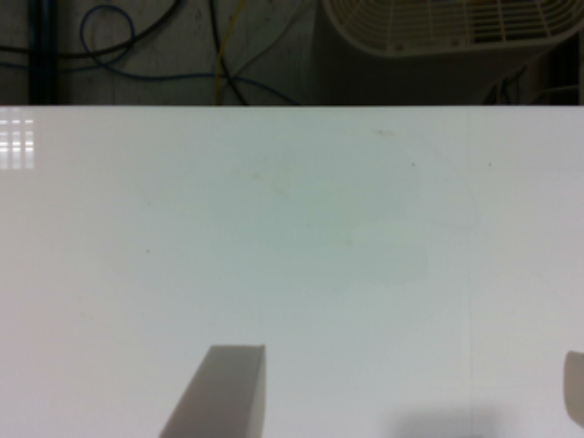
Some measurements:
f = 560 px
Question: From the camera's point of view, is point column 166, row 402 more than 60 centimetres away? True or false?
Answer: false

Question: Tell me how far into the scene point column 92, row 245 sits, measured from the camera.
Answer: 28.8 centimetres

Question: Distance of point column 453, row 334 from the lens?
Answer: 29.0 centimetres

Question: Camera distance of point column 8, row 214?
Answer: 28.8 centimetres

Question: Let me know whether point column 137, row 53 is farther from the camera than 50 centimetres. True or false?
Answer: true

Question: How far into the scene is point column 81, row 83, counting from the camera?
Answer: 125.2 centimetres

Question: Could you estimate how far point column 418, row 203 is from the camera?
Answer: 29.0 centimetres

